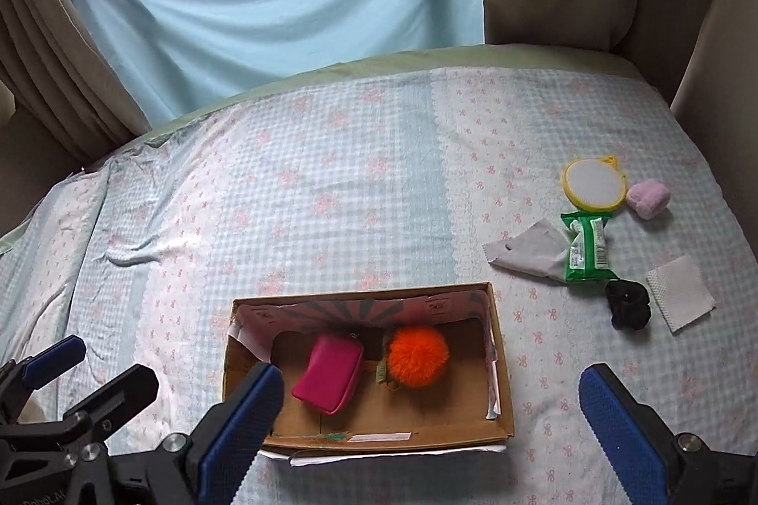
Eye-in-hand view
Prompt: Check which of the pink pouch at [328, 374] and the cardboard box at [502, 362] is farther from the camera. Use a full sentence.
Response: When the pink pouch at [328, 374] and the cardboard box at [502, 362] are compared by camera distance, the farther is the pink pouch.

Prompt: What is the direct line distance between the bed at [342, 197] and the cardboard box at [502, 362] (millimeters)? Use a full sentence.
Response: The bed at [342, 197] and the cardboard box at [502, 362] sit about 379mm from each other.

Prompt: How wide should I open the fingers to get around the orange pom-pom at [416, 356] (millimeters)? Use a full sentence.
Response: The span of the orange pom-pom at [416, 356] from edge to edge is 74mm.

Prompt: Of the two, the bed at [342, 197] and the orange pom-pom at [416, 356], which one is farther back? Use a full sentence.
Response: For the bed at [342, 197] versus the orange pom-pom at [416, 356], the deeper object is the bed.

